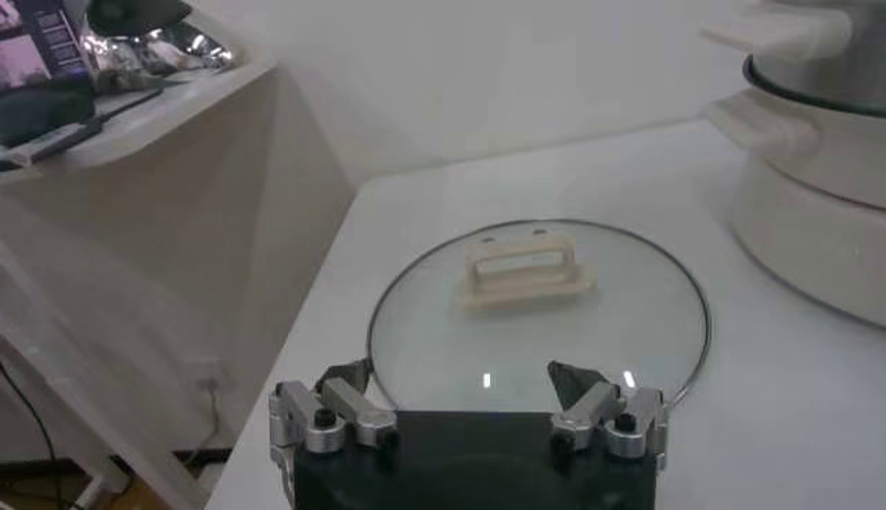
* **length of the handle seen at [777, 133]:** 0.077 meters
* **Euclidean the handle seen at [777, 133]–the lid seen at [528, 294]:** 0.199 meters
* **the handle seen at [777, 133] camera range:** 0.290 meters
